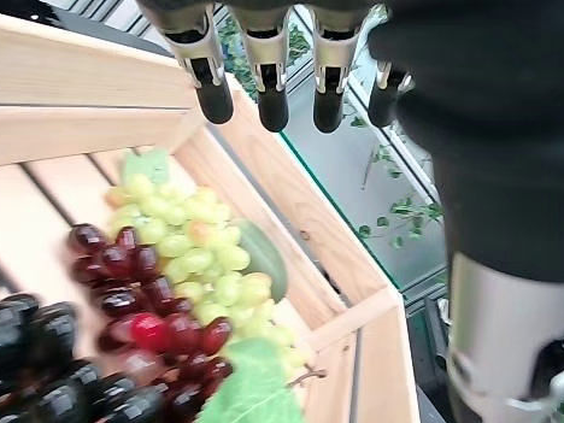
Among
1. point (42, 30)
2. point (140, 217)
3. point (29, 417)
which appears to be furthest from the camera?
point (140, 217)

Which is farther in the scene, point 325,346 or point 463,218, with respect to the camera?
point 325,346

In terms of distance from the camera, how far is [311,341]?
1.538ft

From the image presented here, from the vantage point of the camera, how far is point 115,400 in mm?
159

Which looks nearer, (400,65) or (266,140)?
(400,65)

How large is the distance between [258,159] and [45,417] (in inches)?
15.25

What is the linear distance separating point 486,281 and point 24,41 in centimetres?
23.3

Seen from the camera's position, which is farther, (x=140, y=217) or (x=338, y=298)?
(x=338, y=298)

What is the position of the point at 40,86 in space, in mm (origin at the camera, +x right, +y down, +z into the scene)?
(-138, -72, 238)

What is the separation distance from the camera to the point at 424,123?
0.063 m

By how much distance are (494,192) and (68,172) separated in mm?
315

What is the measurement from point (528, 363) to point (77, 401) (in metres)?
0.155

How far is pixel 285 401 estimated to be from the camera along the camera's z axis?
0.624 feet

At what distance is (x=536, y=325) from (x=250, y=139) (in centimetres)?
45.4

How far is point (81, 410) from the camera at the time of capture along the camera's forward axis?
0.149 meters

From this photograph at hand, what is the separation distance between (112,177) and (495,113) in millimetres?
335

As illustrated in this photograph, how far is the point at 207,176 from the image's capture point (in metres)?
0.494

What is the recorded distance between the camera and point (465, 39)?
0.165ft

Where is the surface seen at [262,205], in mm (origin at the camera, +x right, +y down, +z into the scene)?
(-25, -7, 489)

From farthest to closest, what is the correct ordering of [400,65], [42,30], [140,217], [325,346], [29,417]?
1. [325,346]
2. [140,217]
3. [42,30]
4. [29,417]
5. [400,65]

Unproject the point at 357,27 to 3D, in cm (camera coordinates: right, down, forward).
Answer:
(2.5, -5.9, 12.4)

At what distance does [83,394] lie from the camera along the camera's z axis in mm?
154

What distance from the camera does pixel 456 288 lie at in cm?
7.7
